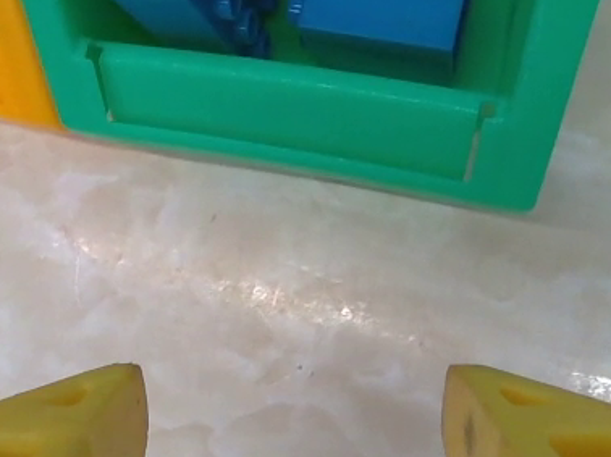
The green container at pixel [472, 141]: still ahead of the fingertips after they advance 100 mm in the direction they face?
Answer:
no
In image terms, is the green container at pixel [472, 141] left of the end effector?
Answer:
no
